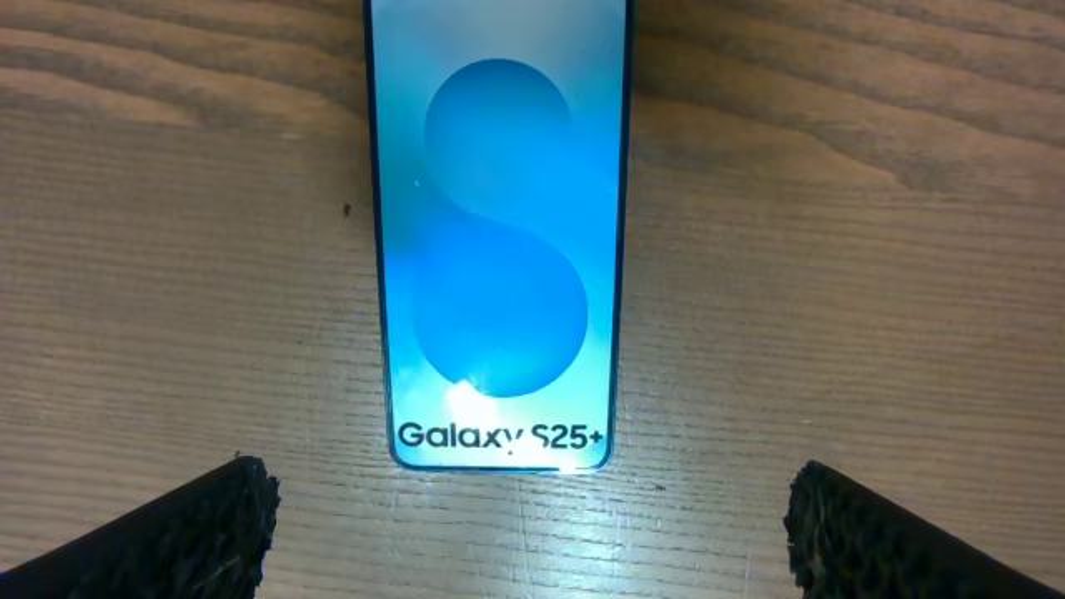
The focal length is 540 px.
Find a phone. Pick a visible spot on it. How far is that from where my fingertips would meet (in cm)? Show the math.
Where the fingertips would meet: at (531, 491), depth ~ 9.5 cm
Phone: at (496, 74), depth ~ 15.2 cm
Forward = object depth - fingertip depth = 15.2 - 9.5 = 5.7 cm
Right of the fingertips ~ -1.0 cm
Down from the fingertips ~ -9.7 cm
Straight-line distance = sqrt(forward**2 + right**2 + down**2) = sqrt(5.7**2 + (-1.0)**2 + (-9.7)**2) = 11.3 cm
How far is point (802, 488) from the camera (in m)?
0.093
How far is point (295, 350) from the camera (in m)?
0.179
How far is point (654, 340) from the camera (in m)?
0.181
